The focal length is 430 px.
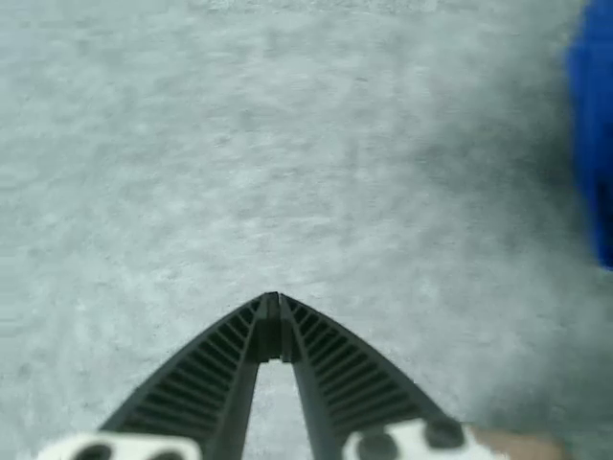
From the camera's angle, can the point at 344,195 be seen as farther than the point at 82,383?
No

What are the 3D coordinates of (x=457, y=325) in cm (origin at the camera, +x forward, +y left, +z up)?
(23.0, -8.1, -5.0)

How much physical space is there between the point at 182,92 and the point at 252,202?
0.265 ft

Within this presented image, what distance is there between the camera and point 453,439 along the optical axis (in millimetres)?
74

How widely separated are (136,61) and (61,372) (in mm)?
207

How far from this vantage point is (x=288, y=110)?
0.816ft

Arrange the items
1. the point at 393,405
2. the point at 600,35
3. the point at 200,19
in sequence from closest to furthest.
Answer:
the point at 393,405
the point at 600,35
the point at 200,19

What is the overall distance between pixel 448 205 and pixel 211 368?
0.171 meters

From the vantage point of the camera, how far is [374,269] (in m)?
0.239

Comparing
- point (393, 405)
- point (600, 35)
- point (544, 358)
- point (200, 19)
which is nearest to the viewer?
point (393, 405)

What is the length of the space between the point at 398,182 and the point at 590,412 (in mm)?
151

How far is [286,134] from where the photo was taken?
0.249 m

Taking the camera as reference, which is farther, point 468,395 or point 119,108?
point 119,108

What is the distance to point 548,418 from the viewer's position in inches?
8.73

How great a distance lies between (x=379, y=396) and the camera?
88 millimetres

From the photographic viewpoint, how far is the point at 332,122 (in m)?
0.243

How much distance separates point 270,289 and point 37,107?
19.8 centimetres

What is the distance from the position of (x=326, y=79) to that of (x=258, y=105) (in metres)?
0.042

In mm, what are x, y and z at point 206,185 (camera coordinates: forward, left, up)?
(262, 60, 28)

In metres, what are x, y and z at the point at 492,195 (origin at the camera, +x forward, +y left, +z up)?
(0.226, -0.098, 0.019)

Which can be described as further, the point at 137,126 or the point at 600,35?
the point at 137,126

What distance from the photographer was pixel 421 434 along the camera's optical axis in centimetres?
7.4

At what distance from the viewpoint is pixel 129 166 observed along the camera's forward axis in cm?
27.3
